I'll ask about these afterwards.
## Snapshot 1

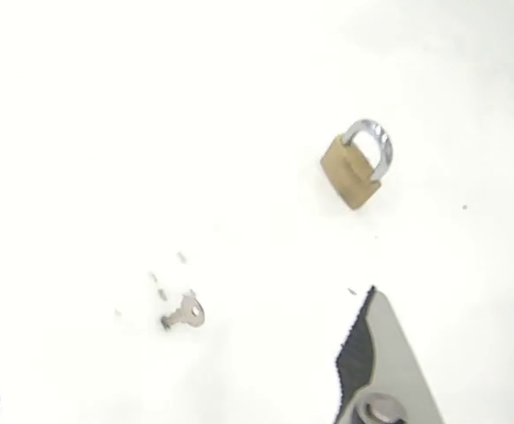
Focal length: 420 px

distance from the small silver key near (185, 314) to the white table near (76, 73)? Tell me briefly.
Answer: Close to 211 millimetres.
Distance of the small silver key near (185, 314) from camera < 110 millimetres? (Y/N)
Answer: N.
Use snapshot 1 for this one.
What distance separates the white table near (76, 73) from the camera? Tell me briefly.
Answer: It's about 328 millimetres away.
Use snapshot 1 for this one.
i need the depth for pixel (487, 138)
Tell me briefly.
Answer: I'd estimate 373 millimetres.
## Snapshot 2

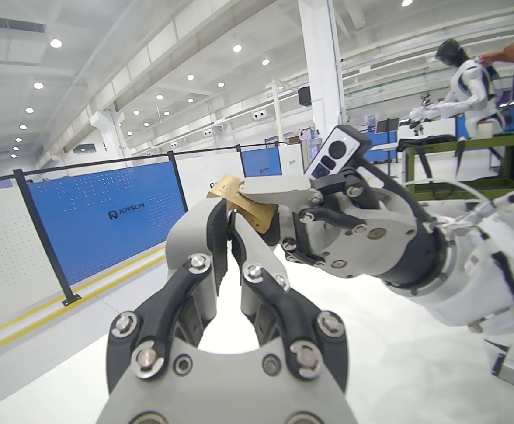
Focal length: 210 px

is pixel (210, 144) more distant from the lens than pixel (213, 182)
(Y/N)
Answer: Y.
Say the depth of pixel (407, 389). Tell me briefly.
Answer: Pixel (407, 389) sits about 254 millimetres away.
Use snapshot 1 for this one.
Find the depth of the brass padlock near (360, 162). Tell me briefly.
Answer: It's 298 millimetres away.
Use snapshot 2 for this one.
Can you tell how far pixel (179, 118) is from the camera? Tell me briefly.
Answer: Close to 6525 millimetres.
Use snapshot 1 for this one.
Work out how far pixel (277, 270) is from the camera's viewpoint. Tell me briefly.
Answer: That's 292 millimetres.
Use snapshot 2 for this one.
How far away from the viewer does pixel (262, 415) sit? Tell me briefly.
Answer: About 51 millimetres from the camera.
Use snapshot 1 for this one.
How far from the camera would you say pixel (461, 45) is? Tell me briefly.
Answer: Maybe 405 millimetres.
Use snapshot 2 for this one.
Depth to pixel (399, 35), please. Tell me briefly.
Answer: 4468 millimetres, roughly.
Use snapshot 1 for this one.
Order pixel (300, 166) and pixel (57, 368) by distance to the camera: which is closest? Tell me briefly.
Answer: Pixel (57, 368) is in front.
